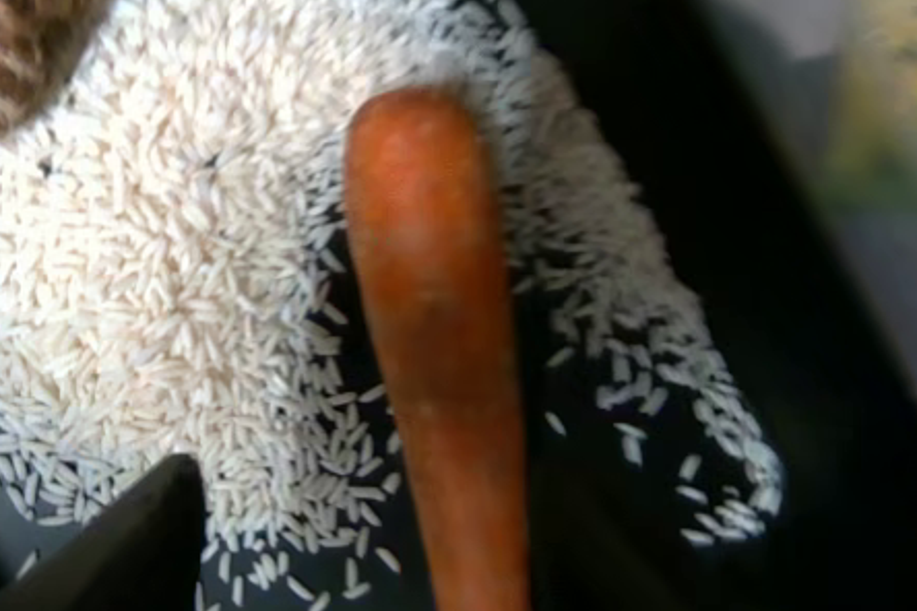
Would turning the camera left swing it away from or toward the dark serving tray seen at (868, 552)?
Away from
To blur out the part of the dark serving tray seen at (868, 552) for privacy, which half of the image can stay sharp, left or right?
Left
